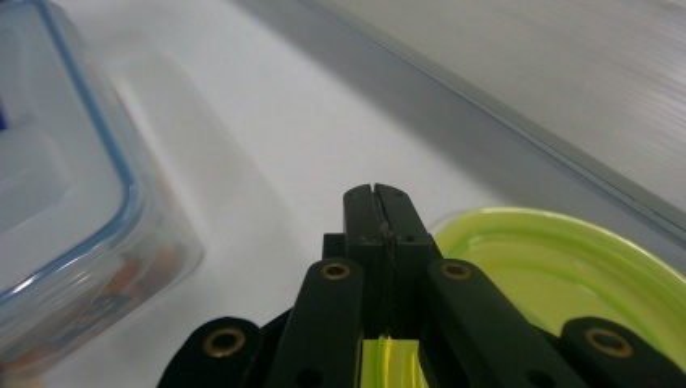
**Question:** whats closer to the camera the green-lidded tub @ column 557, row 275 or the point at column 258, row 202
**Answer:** the green-lidded tub @ column 557, row 275

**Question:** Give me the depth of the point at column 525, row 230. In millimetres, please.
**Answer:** 167 mm

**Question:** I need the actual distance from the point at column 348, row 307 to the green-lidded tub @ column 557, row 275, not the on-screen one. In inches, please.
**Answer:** 5.6 in

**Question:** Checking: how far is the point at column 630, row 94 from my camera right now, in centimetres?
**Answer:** 18.9 cm

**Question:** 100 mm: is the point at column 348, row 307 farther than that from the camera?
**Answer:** nope

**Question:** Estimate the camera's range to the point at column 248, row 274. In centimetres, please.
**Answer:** 18.2 cm

